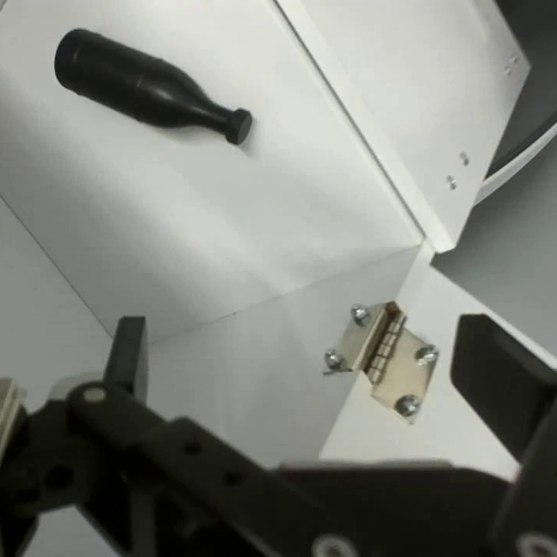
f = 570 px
If a tracker's offset is estimated x minus true x (rightward positive), and it put the estimate on the dark bottle at pixel x=140, y=86 when the truth was the metal hinge, is the offset positive or negative?
A: negative
B: positive
A
Would swinging the camera right bring the metal hinge closer to the middle of the image?
A: yes
B: no
A
